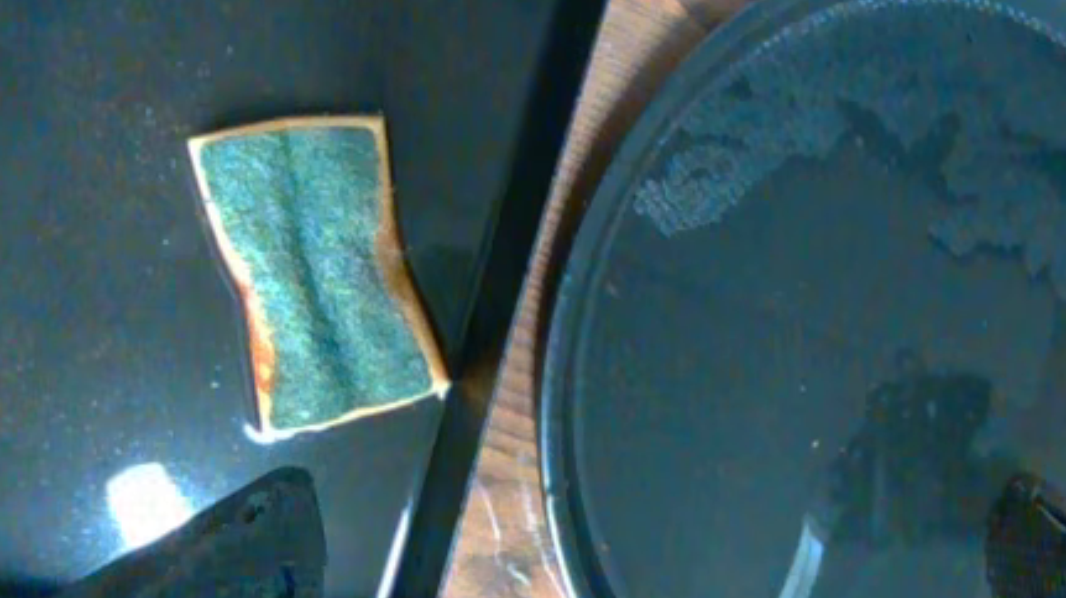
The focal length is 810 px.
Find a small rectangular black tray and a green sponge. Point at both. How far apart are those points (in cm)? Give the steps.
Small rectangular black tray: pixel (33, 58), depth: about 22.9 cm
Green sponge: pixel (317, 273), depth: about 24.1 cm
Offset across the image: about 10.0 cm
Depth offset = 24.1 - 22.9 = 1.2 cm
Distance = sqrt(offset across the image^2 + depth offset^2) = sqrt(10.0^2 + 1.2^2) = 10.1 cm
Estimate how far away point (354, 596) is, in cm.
26.8
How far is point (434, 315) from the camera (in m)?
0.27
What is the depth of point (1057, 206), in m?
0.37
